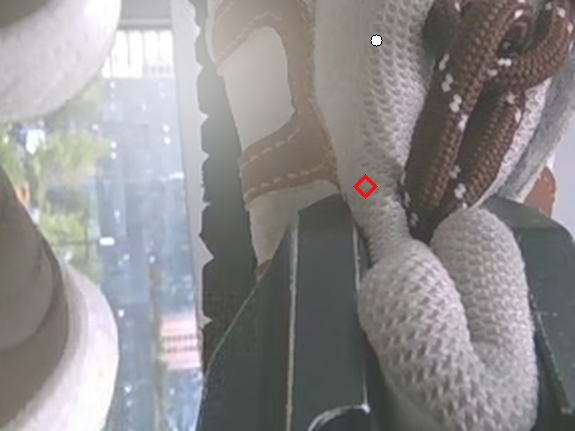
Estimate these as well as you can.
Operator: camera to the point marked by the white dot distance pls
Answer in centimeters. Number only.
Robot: 7.4
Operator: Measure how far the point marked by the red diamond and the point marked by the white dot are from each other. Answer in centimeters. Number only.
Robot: 1.4
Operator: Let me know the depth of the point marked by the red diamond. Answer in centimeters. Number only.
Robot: 7.5
